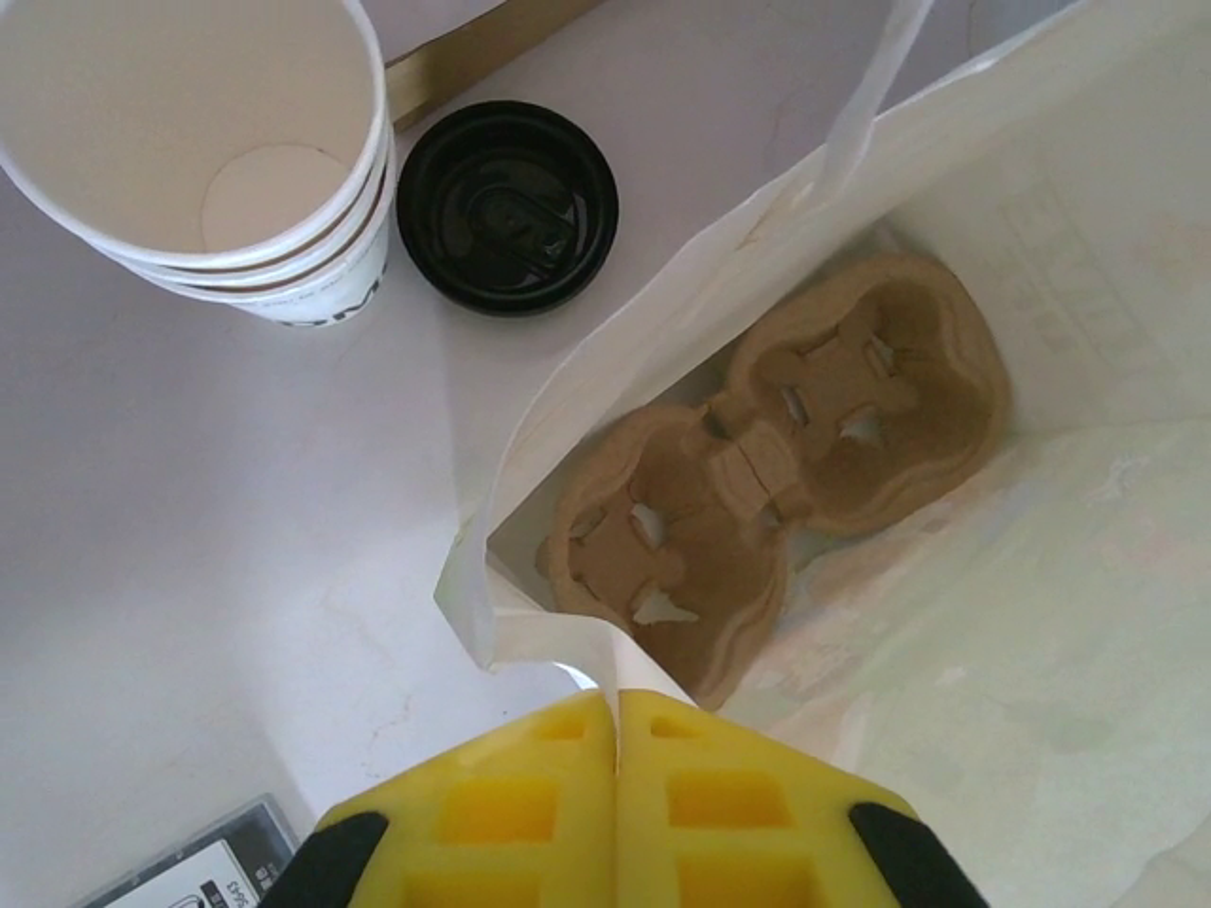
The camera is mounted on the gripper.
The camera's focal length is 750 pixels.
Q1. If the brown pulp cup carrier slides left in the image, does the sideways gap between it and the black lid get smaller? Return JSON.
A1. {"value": "yes"}

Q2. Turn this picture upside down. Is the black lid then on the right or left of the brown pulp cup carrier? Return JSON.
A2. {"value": "right"}

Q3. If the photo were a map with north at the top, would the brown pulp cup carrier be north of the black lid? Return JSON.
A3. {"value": "no"}

